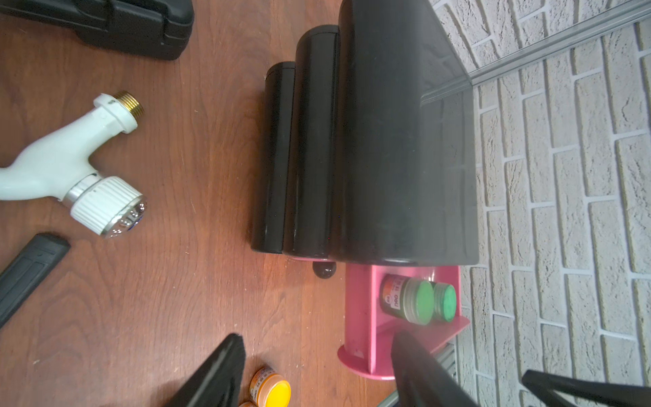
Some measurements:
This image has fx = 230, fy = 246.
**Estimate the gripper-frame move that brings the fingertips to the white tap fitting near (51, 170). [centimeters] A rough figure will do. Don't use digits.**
seventeen centimetres to the left / four centimetres up / eight centimetres forward

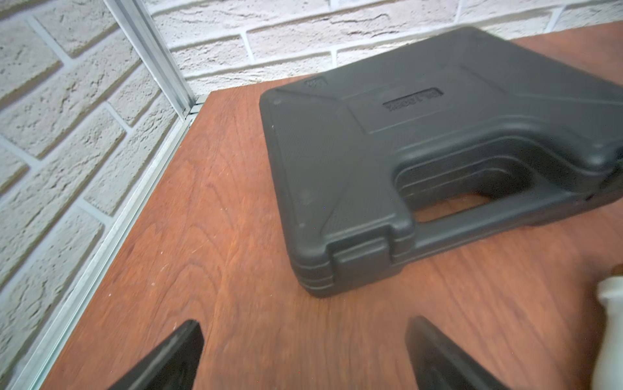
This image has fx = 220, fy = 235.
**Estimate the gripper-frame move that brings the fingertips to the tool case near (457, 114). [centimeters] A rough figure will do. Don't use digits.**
ten centimetres to the right / seven centimetres up / nine centimetres forward

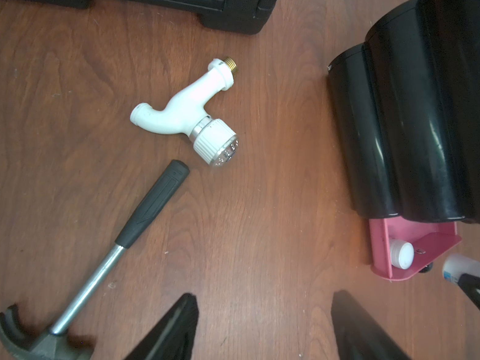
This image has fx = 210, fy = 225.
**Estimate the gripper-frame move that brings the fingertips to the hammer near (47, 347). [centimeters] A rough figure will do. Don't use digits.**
fifteen centimetres to the left / seven centimetres down / one centimetre forward

